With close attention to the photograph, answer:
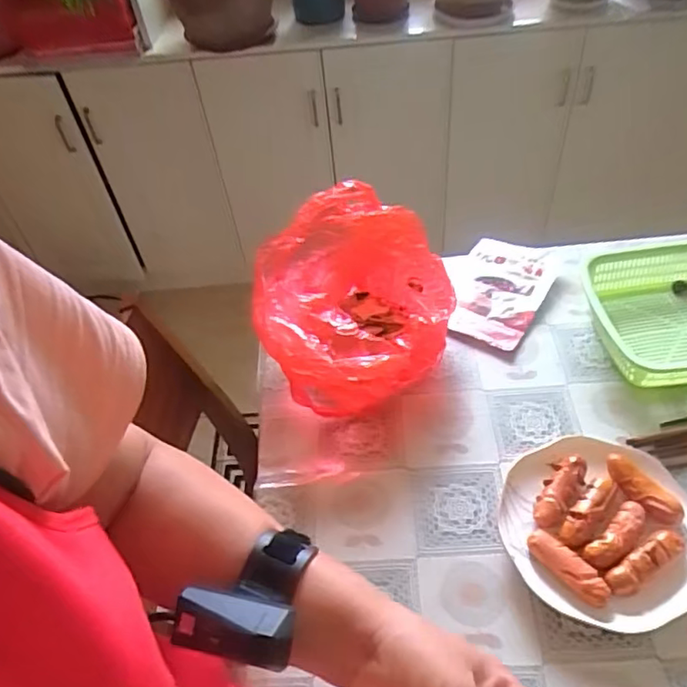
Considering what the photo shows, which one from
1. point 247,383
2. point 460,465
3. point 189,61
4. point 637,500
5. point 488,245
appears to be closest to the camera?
point 637,500

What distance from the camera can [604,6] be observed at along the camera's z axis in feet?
4.850

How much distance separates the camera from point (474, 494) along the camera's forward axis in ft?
2.161

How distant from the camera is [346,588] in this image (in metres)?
0.357

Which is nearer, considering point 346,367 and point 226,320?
point 346,367

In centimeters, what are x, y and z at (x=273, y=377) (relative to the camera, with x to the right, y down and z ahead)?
(-9.5, 4.6, 80.4)

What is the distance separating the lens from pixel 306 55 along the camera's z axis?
1.507 m

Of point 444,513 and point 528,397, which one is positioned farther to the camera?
point 528,397

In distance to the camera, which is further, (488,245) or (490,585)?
(488,245)

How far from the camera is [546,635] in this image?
557 millimetres

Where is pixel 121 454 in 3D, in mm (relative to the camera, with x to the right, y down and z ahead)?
(-144, 72, 384)

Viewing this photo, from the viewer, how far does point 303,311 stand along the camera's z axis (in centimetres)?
75.7

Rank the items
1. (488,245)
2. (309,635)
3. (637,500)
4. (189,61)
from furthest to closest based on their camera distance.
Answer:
(189,61)
(488,245)
(637,500)
(309,635)

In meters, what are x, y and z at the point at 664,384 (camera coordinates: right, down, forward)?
(0.400, 0.051, 0.721)

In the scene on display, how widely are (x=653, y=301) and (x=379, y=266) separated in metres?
0.394

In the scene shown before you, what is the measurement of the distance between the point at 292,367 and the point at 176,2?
4.048 ft

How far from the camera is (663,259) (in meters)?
0.826

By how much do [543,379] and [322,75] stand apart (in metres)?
1.146

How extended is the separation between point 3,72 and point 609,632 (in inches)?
78.24

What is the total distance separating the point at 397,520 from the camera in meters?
0.644

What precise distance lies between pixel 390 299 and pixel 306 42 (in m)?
0.974

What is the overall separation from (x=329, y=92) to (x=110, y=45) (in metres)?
0.579

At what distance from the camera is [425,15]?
56.81 inches
